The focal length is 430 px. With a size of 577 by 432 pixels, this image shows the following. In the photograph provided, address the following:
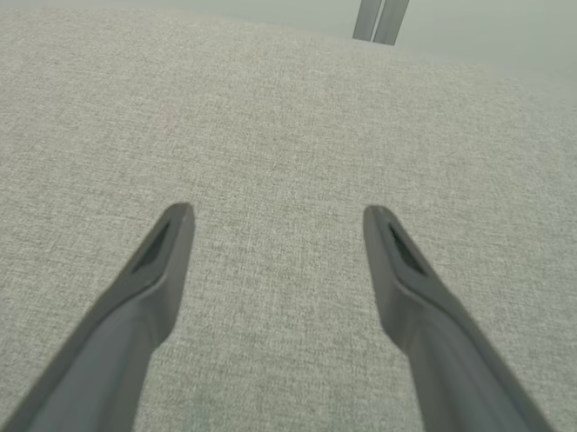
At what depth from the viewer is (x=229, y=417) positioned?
14.7 centimetres

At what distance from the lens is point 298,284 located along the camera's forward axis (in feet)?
0.602

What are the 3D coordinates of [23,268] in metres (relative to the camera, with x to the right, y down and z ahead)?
(-0.109, 0.022, 0.169)

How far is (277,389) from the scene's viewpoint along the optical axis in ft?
0.509

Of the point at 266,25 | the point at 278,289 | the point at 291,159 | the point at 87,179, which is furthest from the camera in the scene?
the point at 266,25

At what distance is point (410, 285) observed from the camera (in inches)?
3.17

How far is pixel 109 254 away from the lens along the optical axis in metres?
0.179

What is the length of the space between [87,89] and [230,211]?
137 mm

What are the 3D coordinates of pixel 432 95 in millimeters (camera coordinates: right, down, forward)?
(107, -91, 318)

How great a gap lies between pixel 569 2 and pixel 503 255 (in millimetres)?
667

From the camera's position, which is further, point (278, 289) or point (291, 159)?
point (291, 159)

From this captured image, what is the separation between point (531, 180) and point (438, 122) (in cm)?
6.7

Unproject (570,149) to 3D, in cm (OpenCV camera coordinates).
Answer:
(18.9, -4.5, 29.0)

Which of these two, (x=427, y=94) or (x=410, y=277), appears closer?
(x=410, y=277)

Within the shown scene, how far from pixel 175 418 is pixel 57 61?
253 millimetres

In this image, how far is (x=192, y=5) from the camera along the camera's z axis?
26.98 inches

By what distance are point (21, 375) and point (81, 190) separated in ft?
0.292

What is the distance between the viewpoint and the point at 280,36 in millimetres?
362

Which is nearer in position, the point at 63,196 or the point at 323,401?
the point at 323,401

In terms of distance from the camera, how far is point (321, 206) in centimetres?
21.6

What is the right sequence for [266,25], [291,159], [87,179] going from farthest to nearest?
[266,25], [291,159], [87,179]

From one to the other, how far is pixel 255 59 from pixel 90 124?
5.46 inches

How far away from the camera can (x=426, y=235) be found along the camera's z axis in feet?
0.698
